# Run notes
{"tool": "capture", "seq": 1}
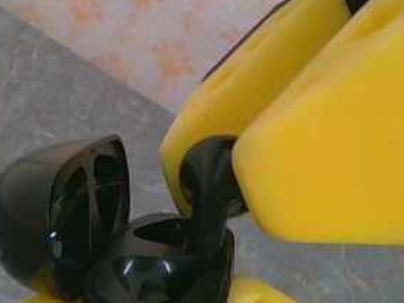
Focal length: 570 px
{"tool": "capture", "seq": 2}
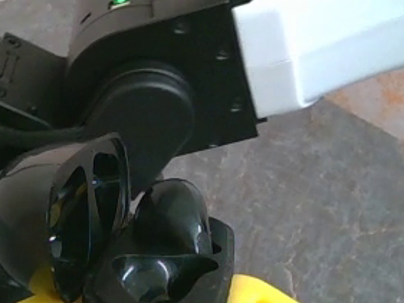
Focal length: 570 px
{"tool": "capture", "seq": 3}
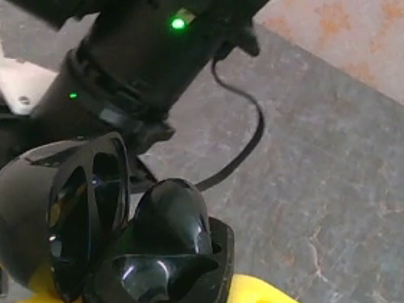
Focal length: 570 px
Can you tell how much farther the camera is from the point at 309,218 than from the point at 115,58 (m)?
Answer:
I'd say 0.297 m.
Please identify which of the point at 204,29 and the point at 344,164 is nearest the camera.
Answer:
Should be the point at 204,29.
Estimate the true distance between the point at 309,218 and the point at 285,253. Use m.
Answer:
About 0.055 m.
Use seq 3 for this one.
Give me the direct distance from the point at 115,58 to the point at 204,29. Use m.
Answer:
Best guess: 0.042 m.
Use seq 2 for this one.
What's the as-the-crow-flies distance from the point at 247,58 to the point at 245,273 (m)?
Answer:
I'd say 0.354 m.
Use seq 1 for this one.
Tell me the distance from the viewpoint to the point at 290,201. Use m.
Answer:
Close to 0.081 m.
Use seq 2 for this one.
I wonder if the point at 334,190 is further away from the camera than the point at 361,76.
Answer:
Yes
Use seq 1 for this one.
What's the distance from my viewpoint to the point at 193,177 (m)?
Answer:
0.090 m, roughly.
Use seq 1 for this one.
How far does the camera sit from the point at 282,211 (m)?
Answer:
0.082 m, roughly.
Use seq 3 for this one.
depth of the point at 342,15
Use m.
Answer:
About 0.807 m.
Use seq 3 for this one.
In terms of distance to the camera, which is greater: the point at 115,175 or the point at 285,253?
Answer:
It's the point at 285,253.
